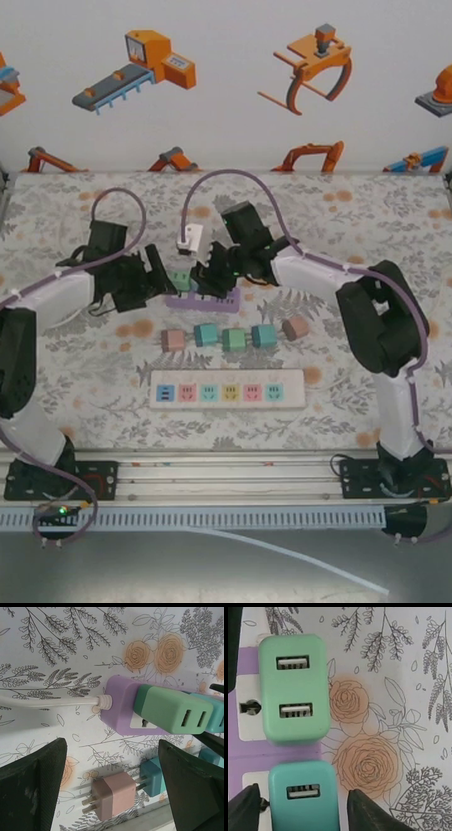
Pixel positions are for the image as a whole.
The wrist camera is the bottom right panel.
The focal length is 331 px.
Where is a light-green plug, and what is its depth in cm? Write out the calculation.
Pixel: (293, 687)
Opposite edges: (290, 634), (297, 741)
Apparent span = sqrt((297 - 290)^2 + (741 - 634)^2) = 107 px
True span: about 4.0 cm
Depth = focal length * true span / apparent span = 331 * 4.0 / 107 = 12.4 cm
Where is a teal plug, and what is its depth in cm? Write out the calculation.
Pixel: (302, 814)
Opposite edges: (271, 817), (337, 811)
Apparent span = sqrt((337 - 271)^2 + (817 - 811)^2) = 66 px
True span: about 2.5 cm
Depth = focal length * true span / apparent span = 331 * 2.5 / 66 = 12.5 cm
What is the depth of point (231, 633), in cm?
10.8
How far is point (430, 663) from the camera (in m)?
0.207
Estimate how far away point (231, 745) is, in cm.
16.6
